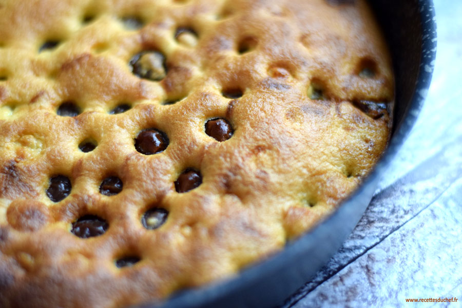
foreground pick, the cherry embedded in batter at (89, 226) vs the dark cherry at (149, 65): the cherry embedded in batter
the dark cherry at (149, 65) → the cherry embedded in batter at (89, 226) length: 87 mm
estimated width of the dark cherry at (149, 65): 18 mm
